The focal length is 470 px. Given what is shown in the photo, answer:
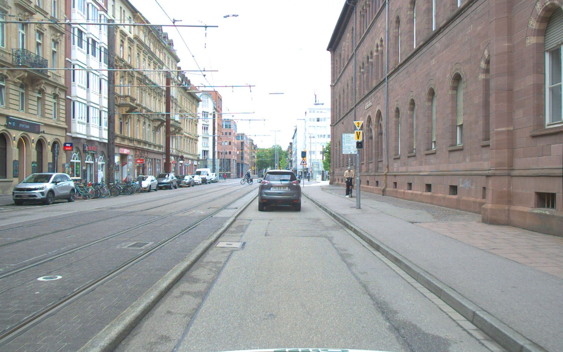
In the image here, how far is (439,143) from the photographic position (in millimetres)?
20664

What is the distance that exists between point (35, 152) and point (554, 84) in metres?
30.9

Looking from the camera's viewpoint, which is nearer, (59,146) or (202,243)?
(202,243)

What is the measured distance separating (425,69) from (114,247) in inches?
706

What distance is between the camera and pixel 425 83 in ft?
74.7

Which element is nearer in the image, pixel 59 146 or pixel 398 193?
pixel 398 193

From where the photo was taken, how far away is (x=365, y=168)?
38267mm

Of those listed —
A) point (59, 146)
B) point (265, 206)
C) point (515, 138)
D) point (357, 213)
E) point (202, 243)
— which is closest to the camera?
point (202, 243)

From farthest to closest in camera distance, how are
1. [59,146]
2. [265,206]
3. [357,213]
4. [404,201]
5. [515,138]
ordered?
1. [59,146]
2. [404,201]
3. [265,206]
4. [357,213]
5. [515,138]

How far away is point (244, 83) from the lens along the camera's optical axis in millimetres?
35995

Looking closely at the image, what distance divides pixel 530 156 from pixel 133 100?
147ft

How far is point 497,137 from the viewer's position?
1310 cm

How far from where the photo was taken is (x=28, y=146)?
3126cm

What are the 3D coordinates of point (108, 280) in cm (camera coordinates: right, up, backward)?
(-242, -138, -643)

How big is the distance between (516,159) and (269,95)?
4154cm

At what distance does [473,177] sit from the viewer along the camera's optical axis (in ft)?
55.3

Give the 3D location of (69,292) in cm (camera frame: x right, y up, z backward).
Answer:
(-261, -138, -572)

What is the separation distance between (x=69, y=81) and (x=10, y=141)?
30.4ft

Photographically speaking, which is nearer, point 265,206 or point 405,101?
point 265,206

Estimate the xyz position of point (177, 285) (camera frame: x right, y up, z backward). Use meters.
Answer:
(-1.48, -1.45, -6.44)

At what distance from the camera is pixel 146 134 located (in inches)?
2291

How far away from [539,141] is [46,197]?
71.5 feet

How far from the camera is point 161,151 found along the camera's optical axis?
6573 cm
